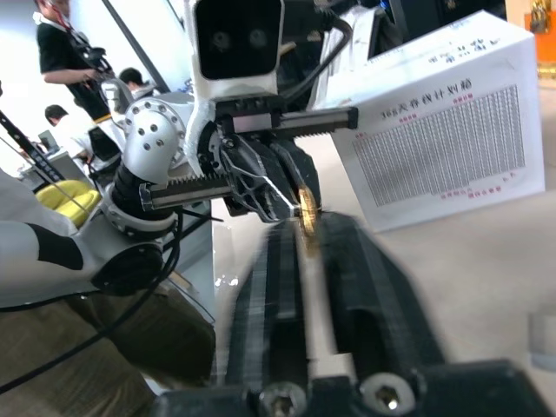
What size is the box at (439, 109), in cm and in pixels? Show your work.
Real size: about 18.3 cm
Edge pixels: (410, 42), (481, 206)
Apparent size = sqrt((481 - 410)^2 + (206 - 42)^2) = 179 px
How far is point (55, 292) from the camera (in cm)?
31.1
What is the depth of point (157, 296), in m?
0.712
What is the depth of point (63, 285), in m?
0.312
